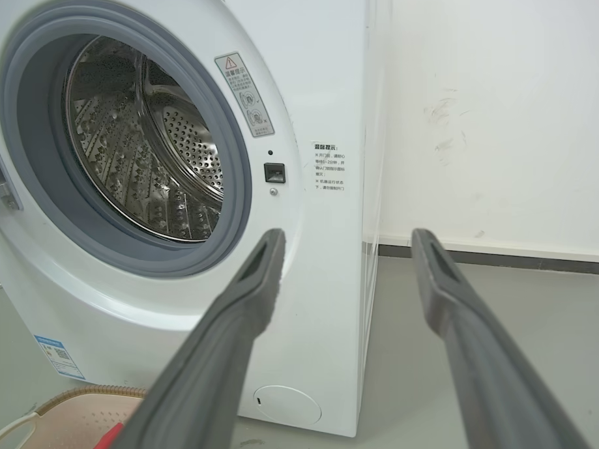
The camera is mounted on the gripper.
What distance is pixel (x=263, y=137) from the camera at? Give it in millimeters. It's 347 millimeters away.
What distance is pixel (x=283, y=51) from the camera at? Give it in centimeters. Its depth is about 28.1 centimeters.
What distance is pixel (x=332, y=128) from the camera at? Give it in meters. About 0.300 meters from the camera.
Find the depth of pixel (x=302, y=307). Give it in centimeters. Somewhere near 41.9 centimeters.
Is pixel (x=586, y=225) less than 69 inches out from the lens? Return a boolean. True
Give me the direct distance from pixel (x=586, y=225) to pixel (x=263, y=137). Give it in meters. Around 0.971 meters.
